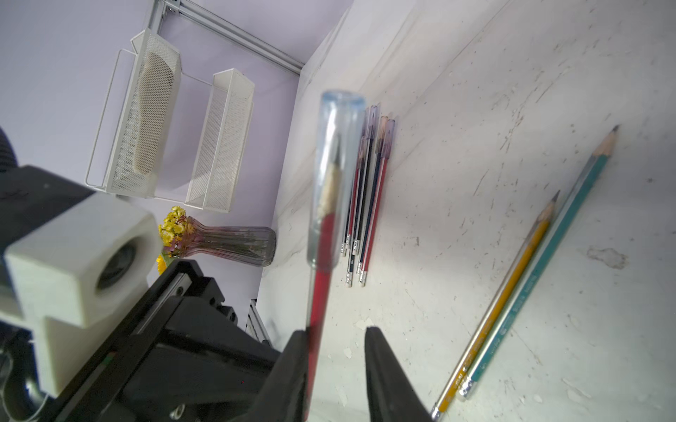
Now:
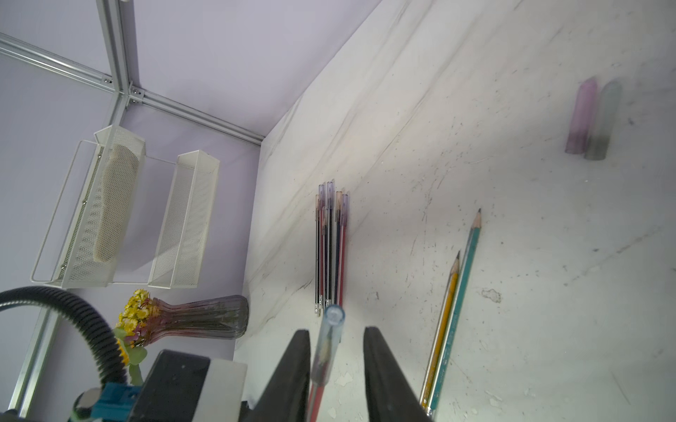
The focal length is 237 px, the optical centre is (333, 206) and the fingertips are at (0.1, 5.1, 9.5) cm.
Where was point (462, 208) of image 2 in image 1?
[577, 128]
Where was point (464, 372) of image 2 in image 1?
[532, 349]
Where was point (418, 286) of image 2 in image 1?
[478, 234]
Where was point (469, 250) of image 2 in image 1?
[579, 190]
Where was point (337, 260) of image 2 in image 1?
[372, 197]
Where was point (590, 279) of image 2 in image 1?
out of view
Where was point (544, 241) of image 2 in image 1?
out of view
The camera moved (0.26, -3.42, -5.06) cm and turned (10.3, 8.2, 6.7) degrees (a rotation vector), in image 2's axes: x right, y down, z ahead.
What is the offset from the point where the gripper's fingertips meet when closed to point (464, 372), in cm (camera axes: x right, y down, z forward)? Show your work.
Match in image 1: (532, 349)
Lens distortion: small
Without the rotation = (532, 349) rotated by (-10.3, -8.2, -6.7) degrees = (516, 370)
Parallax in x = 516 − 464 = 52 px
Pixels from centre = 516 − 333 = 183 px
Depth = (focal length × move right − pixels from centre × move ahead) / parallax = (237 × 0.26 − 183 × (-5.06)) / 52 = (61.62 − (-925.98)) / 52 = 987.6 / 52 = 19.0 cm
Right of the camera ≈ 10.5 cm
Down from the camera ≈ 12.5 cm
From the fingertips = (right, down, depth) − fingertips = (10.5, 12.5, 19.0) − (0.1, 5.1, 9.5) = (10.4, 7.4, 9.5) cm
Is that point where the fingertips would close? no
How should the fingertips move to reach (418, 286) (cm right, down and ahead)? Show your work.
Match in image 1: (478, 234)
Lens distortion: small, but non-square pixels can throw off triangulation
Estimated depth ≈ 24.7 cm
Right of the camera ≈ 8.8 cm
Down from the camera ≈ 7.8 cm
From the fingertips = (right, down, depth) − fingertips = (8.8, 7.8, 24.7) − (0.1, 5.1, 9.5) = (8.7, 2.7, 15.2) cm
Is that point where the fingertips would close? no
